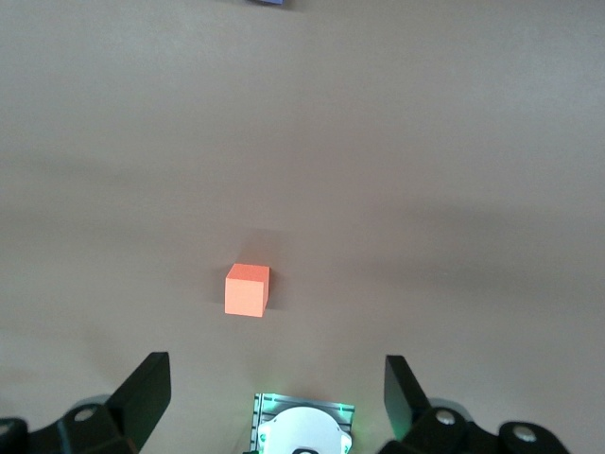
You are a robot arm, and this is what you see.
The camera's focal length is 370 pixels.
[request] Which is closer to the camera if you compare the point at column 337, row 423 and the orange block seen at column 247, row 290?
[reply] orange block seen at column 247, row 290
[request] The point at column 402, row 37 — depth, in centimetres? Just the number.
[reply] 49.6
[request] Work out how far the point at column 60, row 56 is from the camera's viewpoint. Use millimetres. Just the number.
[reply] 528
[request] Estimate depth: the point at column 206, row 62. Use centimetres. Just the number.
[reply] 52.0
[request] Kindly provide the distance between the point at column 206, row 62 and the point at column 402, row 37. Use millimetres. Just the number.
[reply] 276
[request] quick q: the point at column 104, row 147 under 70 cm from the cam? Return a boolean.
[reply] true
